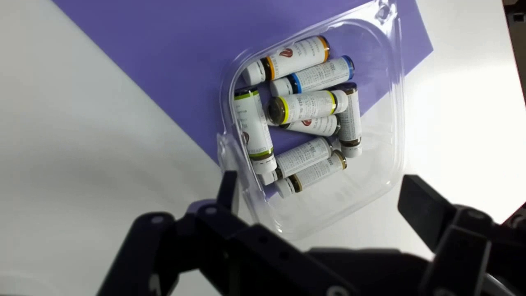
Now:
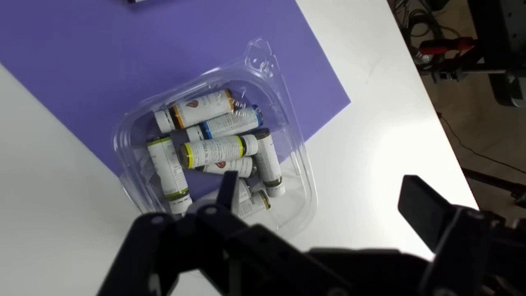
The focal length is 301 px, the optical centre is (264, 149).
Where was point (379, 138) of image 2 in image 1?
[461, 92]
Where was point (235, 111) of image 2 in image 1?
[326, 62]
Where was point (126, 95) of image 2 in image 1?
[209, 43]
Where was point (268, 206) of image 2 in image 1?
[344, 167]
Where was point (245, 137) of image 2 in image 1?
[335, 92]
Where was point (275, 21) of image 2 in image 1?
out of view
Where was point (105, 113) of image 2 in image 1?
[187, 64]
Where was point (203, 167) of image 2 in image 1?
[288, 125]
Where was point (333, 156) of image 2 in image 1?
[412, 112]
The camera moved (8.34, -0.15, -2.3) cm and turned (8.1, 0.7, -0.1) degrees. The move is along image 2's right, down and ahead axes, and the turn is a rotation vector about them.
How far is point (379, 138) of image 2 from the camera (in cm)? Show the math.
In image 1: (461, 92)
Lens distortion: small
With the camera's turn undone = (461, 92) rotated by (-8.1, -0.7, 0.1) degrees = (453, 136)
Parallax in x = 453 − 379 = 74 px
Pixels from centre = 453 − 264 = 189 px
Depth = (focal length × move right − pixels from centre × move ahead) ÷ parallax = (301 × 8.34 − 189 × (-2.3)) ÷ 74 = (2510.34 − (-434.7)) ÷ 74 = 2945.04 ÷ 74 = 39.8 cm
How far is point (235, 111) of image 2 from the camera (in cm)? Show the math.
In image 1: (326, 62)
Lens distortion: small
With the camera's turn undone = (326, 62) rotated by (-8.1, -0.7, 0.1) degrees = (320, 107)
Parallax in x = 320 − 235 = 85 px
Pixels from centre = 320 − 264 = 56 px
Depth = (focal length × move right − pixels from centre × move ahead) ÷ parallax = (301 × 8.34 − 56 × (-2.3)) ÷ 85 = (2510.34 − (-128.8)) ÷ 85 = 2639.14 ÷ 85 = 31.0 cm
